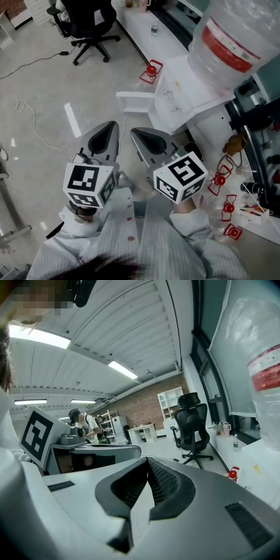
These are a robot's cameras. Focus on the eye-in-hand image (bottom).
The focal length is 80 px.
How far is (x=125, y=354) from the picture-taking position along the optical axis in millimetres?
1871

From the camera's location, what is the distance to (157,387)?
3491mm

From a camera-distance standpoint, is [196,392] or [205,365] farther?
[205,365]

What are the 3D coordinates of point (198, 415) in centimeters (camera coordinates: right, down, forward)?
(79.8, -5.5, 97.3)

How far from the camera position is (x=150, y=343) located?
5.324 ft

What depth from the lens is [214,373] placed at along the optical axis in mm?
993

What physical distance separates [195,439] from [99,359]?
2.619 meters

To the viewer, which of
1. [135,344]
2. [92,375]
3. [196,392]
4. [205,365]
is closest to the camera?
[196,392]

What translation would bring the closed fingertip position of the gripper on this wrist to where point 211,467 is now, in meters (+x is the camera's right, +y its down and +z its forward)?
(1.125, 0.746, 0.844)

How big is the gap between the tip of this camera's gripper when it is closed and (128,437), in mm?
4117

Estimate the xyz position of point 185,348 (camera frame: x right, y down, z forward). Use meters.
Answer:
(1.158, -1.932, 1.592)

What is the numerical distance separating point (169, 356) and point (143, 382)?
5.447 ft

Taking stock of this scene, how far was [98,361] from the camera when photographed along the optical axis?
1.666 meters

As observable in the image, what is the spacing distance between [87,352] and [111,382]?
171.3 centimetres

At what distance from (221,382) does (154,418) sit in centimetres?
293.8

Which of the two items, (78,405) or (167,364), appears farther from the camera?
(78,405)

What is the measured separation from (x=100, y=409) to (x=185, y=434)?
17.214 ft

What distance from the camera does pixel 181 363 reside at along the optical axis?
243.7 cm

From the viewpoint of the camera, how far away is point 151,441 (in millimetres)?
3494

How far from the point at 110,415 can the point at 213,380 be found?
14.613 ft

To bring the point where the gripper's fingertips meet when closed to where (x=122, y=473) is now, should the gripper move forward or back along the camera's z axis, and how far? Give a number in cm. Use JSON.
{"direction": "back", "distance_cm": 3.9}

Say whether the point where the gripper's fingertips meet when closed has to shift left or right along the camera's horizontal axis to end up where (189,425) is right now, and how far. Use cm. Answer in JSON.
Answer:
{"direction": "right", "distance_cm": 69.1}

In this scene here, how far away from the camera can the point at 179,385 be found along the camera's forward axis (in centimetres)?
304.2

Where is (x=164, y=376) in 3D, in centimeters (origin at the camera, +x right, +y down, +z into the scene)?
(96.7, -178.8, 304.4)

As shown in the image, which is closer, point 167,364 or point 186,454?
point 186,454

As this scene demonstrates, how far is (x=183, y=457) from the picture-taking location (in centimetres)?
151.9

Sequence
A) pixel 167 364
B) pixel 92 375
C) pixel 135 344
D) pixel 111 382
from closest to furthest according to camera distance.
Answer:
1. pixel 135 344
2. pixel 92 375
3. pixel 167 364
4. pixel 111 382
